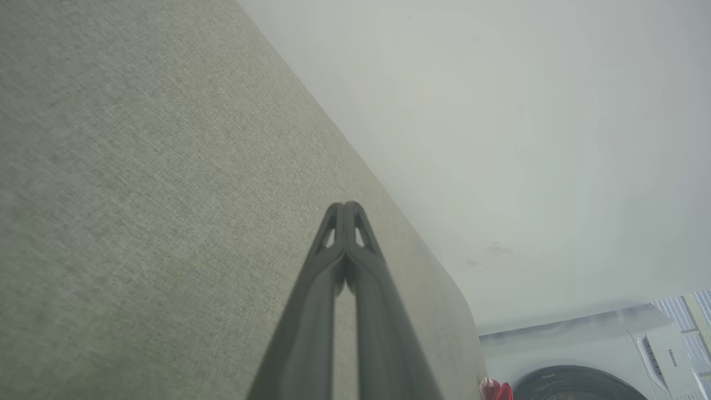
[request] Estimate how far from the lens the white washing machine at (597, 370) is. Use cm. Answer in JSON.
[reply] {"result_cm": 92.7}
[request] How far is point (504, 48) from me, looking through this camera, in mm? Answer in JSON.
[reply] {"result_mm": 523}
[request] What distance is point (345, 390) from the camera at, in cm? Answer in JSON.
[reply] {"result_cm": 23.3}
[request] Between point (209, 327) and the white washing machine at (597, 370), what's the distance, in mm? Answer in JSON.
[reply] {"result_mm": 1290}
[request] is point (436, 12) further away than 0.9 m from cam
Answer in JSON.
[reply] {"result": false}
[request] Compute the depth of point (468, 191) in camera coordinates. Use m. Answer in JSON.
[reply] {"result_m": 0.747}
